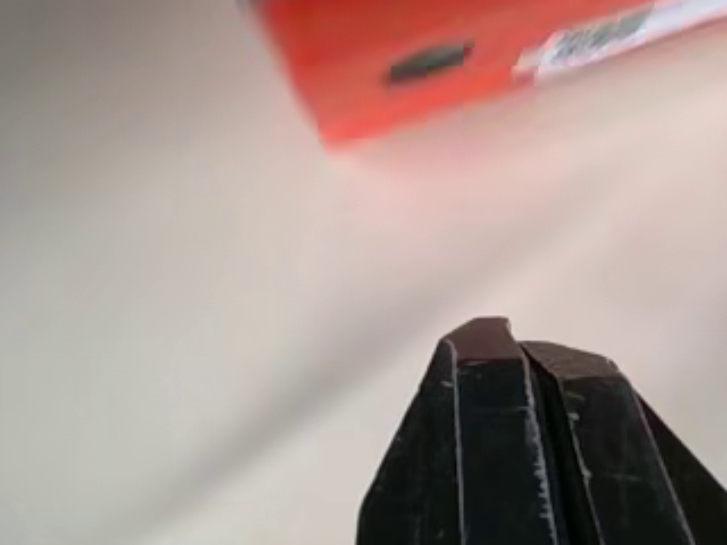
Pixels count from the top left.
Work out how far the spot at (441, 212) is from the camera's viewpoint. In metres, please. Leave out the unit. 0.19
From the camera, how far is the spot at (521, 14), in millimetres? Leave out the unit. 143
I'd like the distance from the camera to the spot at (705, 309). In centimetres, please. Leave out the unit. 18
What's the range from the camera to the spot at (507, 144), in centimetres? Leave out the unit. 19
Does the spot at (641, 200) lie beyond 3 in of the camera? yes
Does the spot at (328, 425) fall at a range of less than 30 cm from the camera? yes
